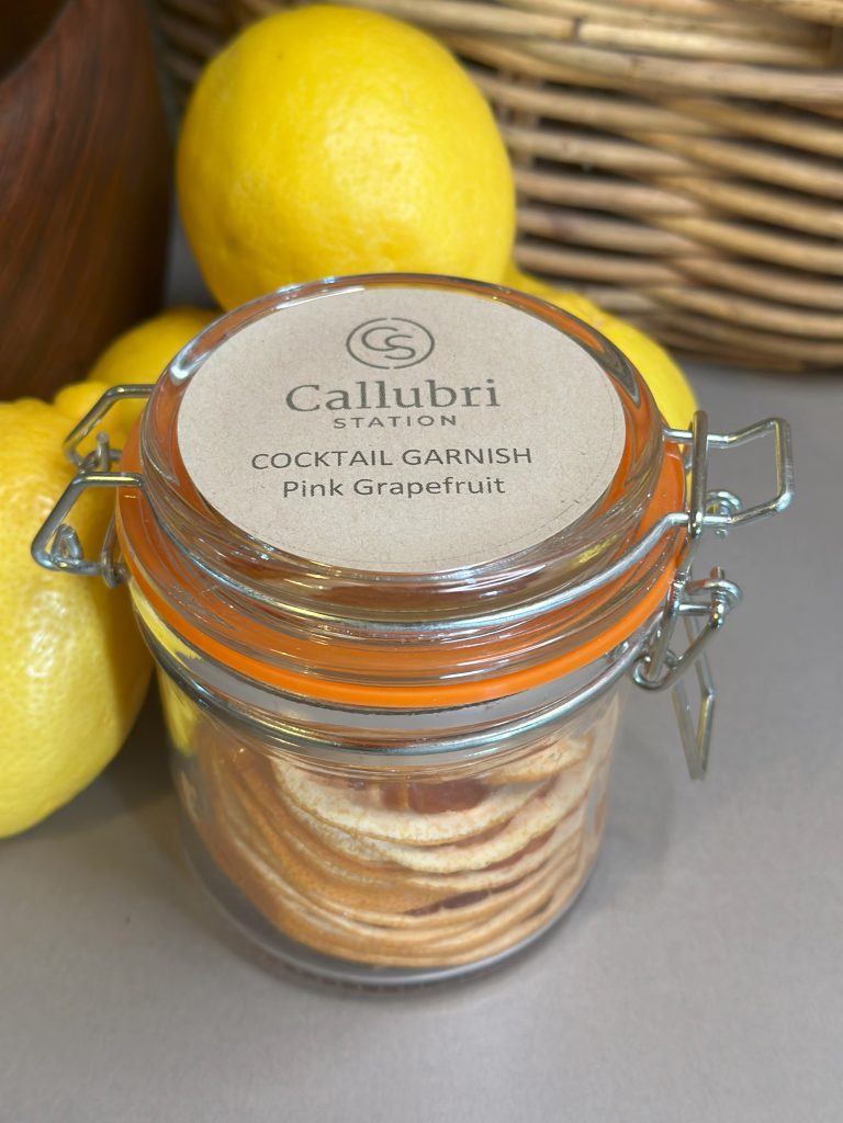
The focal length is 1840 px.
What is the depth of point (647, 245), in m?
0.446
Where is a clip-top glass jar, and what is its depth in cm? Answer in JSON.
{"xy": [405, 607], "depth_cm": 29.7}
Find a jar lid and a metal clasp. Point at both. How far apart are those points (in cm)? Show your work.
Jar lid: pixel (401, 491), depth ≈ 31.0 cm
Metal clasp: pixel (709, 590), depth ≈ 32.5 cm
Offset in the image plane ≈ 5.7 cm
Depth offset = 32.5 - 31.0 = 1.5 cm
Distance = √(offset in the image plane² + depth offset²) = √(5.7² + 1.5²) = 5.9 cm
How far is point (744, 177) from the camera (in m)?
0.431
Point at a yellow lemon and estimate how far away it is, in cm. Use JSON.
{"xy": [339, 156], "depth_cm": 37.0}
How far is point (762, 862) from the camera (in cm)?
36.9
